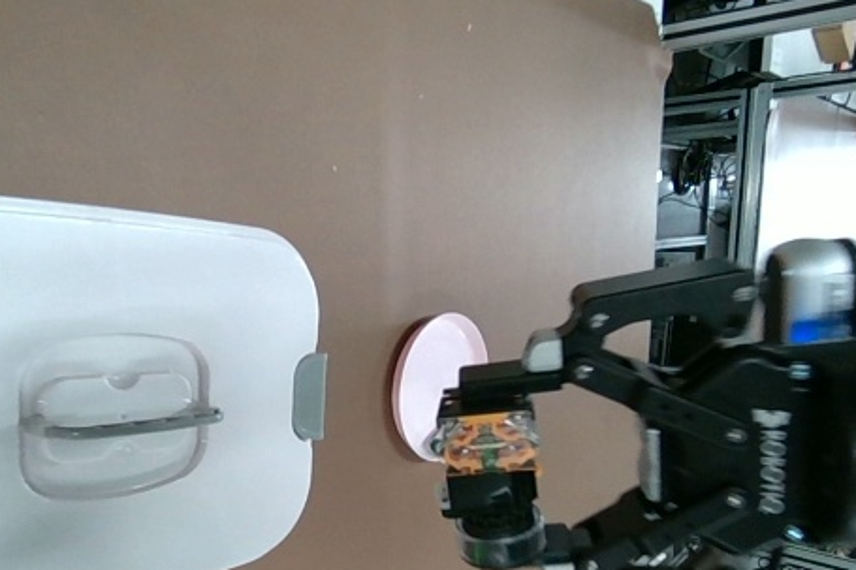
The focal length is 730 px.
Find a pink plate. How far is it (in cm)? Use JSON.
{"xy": [446, 345], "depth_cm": 90.0}
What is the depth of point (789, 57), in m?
1.812
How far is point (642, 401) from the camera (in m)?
0.290
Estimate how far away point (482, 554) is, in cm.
29.9
